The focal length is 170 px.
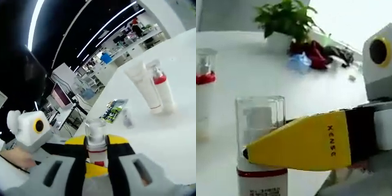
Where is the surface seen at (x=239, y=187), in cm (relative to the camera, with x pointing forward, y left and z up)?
(8.3, 2.9, -4.9)

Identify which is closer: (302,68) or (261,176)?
(261,176)

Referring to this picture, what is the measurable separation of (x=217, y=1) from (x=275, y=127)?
11.302ft

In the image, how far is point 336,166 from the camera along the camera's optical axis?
2.86 inches

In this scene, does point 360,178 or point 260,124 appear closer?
point 260,124

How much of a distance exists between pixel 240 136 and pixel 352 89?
36.34 inches

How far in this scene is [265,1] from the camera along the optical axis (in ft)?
8.063

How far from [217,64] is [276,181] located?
2.033 feet

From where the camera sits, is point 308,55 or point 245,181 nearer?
point 245,181

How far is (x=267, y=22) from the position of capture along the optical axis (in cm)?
89.8

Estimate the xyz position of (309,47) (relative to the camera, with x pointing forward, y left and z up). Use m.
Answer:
(0.988, -0.099, 0.298)

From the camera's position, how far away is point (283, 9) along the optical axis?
89.9cm

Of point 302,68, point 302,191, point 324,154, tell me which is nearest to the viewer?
point 324,154

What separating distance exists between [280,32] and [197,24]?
2.330 m

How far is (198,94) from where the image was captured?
0.238 meters

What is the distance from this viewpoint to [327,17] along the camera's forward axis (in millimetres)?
2185

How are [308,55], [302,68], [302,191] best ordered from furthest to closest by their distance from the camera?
[308,55], [302,68], [302,191]

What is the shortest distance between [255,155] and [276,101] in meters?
0.033

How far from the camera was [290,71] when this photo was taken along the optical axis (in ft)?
2.570

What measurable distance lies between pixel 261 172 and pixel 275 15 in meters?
0.983

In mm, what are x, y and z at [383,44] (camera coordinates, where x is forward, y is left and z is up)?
(136, -82, 51)

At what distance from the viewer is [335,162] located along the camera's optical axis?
0.073 m

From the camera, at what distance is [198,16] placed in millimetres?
2380
